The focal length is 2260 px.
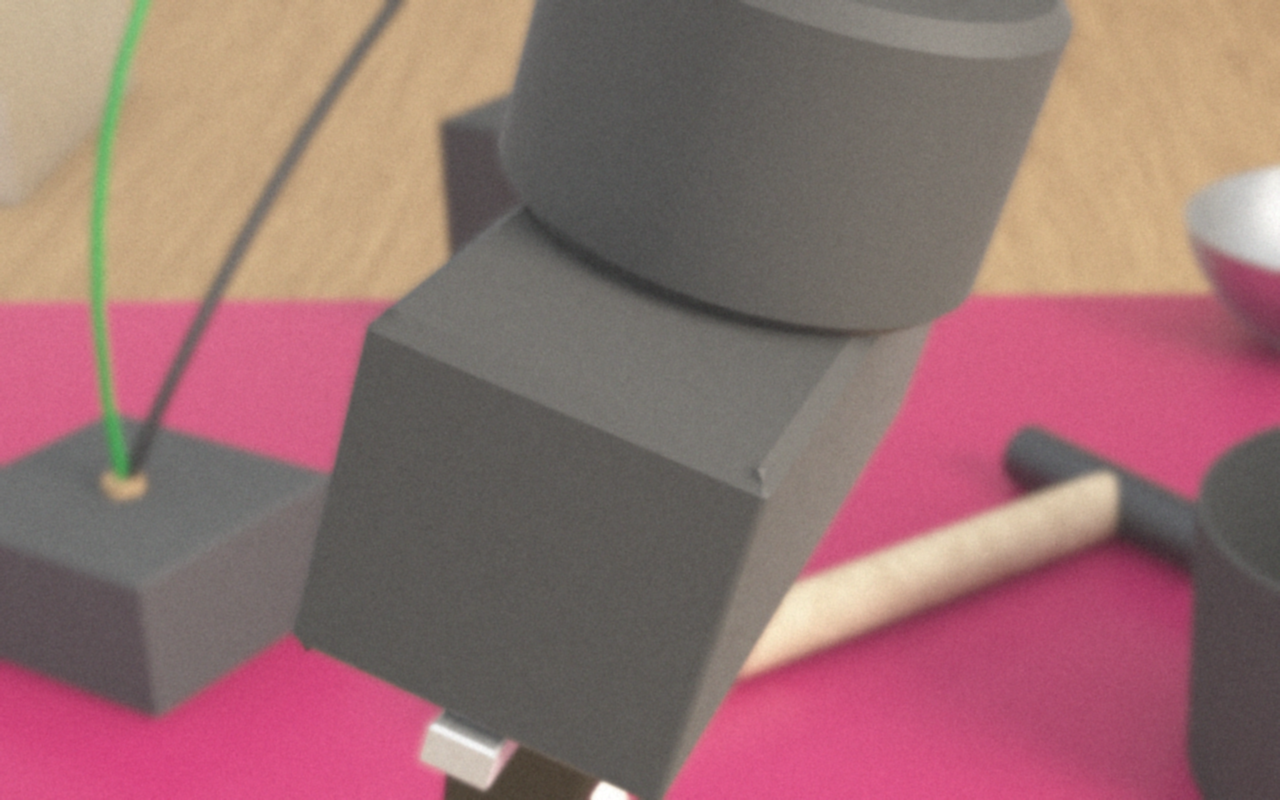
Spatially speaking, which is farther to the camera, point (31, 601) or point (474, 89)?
point (474, 89)

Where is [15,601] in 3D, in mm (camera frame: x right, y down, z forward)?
(-229, 74, 831)

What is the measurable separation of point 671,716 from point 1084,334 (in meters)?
0.87

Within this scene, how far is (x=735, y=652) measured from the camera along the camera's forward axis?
0.28m

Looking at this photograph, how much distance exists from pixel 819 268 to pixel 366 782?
0.53m

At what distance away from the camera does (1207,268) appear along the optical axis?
3.451ft

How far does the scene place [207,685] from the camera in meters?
0.83

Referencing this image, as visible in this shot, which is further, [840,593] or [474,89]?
[474,89]

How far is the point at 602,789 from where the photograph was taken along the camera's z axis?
353 mm

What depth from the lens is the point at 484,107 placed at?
3.530 feet

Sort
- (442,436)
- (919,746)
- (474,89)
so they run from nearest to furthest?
1. (442,436)
2. (919,746)
3. (474,89)

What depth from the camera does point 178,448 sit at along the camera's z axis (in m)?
0.89

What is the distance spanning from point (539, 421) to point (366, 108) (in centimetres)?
379.9

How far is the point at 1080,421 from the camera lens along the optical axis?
39.93 inches

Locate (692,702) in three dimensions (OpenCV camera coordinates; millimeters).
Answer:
(6, 35, 261)

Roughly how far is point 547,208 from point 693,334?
0.084 ft

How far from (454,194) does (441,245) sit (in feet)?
7.44

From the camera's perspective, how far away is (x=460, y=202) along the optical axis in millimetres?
1071

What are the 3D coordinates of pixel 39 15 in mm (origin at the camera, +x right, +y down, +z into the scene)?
(-967, -619, 3643)

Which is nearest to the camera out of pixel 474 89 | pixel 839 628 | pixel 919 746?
pixel 919 746

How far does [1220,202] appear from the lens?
3.673 feet
